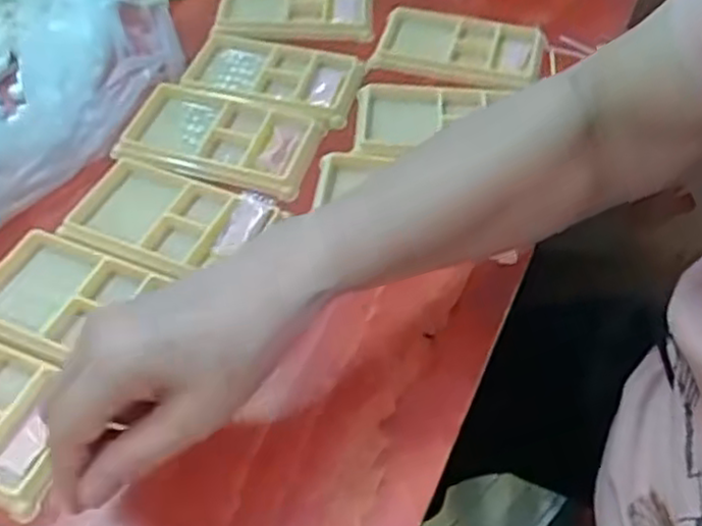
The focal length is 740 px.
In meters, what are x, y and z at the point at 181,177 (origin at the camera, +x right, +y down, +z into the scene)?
(-0.119, -0.060, 0.521)

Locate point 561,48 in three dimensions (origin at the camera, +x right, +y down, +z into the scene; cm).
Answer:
(18.1, -18.4, 62.9)

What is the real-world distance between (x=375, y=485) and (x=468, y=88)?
33.3cm

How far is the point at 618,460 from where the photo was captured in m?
0.447

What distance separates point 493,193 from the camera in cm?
37.8

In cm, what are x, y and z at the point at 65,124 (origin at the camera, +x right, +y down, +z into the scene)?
(-20.1, -9.7, 52.0)

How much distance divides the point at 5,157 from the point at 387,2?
0.339 metres

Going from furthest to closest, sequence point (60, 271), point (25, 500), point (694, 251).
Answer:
point (694, 251), point (60, 271), point (25, 500)

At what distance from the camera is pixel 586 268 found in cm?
64.5

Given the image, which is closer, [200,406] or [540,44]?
[200,406]

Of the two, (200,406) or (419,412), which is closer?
(200,406)

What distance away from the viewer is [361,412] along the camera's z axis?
1.341 ft

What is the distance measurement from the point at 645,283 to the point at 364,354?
33.9cm

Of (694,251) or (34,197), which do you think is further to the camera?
(694,251)

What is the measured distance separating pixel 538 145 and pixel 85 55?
1.316 feet

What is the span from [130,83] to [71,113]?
5.5 centimetres

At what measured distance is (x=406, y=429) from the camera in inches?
16.04

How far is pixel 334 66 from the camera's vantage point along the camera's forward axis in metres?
0.597

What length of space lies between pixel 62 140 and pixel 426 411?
318mm

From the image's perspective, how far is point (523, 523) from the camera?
1.036m

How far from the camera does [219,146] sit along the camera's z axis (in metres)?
0.532

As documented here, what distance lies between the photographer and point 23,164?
506 mm

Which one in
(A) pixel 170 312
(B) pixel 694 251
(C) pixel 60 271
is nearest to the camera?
(A) pixel 170 312
